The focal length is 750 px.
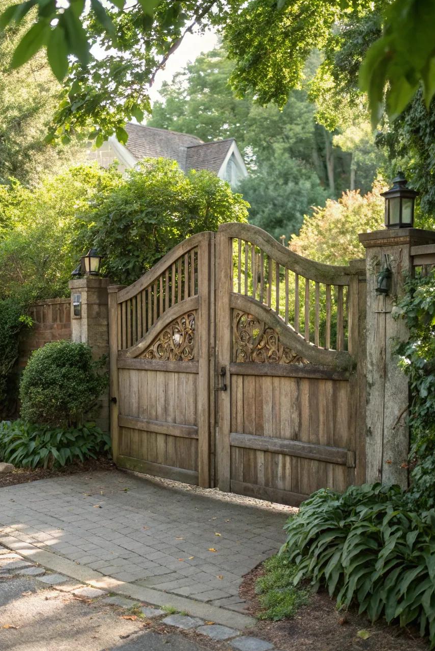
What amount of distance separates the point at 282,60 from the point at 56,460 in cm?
650

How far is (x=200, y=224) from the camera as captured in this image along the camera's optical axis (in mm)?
9624

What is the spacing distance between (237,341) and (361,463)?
5.99ft

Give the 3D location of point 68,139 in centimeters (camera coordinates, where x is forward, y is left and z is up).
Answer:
(711, 143, 178)

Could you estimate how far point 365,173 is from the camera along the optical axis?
37448 mm

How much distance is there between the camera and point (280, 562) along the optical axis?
498cm

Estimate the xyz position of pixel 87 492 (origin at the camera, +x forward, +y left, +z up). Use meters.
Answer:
(7.60, 1.32, -1.69)

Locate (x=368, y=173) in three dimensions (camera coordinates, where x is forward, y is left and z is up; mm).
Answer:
(37451, -7537, 7606)

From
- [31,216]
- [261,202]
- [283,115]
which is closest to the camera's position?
[31,216]

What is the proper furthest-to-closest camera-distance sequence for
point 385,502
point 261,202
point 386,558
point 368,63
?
point 261,202
point 385,502
point 386,558
point 368,63

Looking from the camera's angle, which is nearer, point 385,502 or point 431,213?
point 385,502

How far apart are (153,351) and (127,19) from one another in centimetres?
376

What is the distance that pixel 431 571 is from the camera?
12.5ft

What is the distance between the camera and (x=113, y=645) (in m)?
3.84

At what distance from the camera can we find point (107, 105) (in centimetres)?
783

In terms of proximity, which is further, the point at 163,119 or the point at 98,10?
the point at 163,119

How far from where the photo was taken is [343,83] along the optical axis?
11.8 metres

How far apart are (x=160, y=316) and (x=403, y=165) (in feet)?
19.3

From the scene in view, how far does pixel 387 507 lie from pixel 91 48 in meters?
3.26

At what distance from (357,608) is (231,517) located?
8.53ft

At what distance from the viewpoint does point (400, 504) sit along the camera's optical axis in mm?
4671

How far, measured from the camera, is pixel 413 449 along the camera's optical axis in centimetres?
478

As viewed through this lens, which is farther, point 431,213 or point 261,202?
point 261,202
